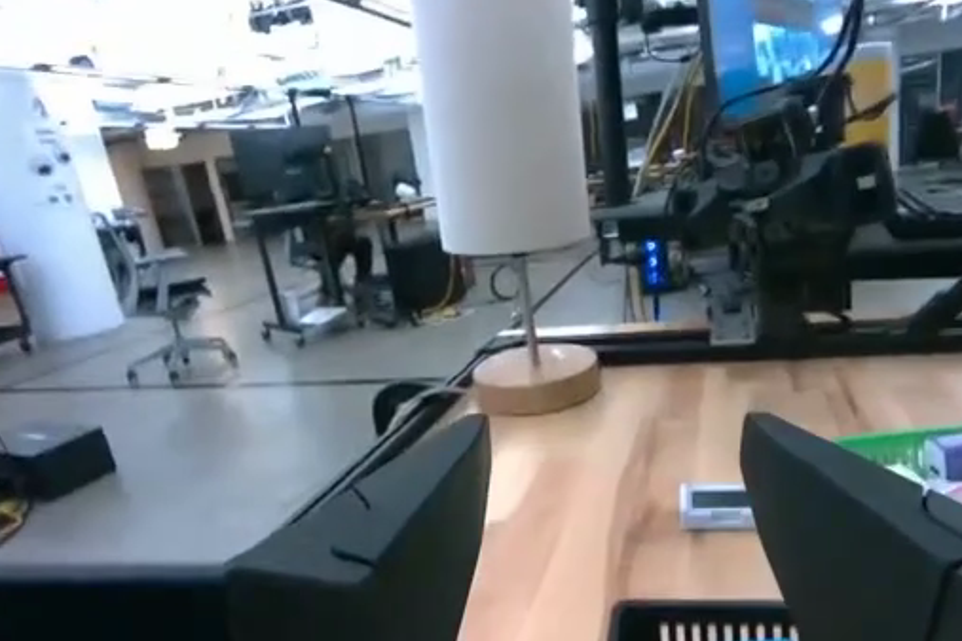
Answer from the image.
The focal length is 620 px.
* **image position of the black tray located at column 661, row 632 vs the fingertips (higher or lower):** lower
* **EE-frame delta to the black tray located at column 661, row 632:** right by 1 inch, down by 6 inches, forward by 4 inches
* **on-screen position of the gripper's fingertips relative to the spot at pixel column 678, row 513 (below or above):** above
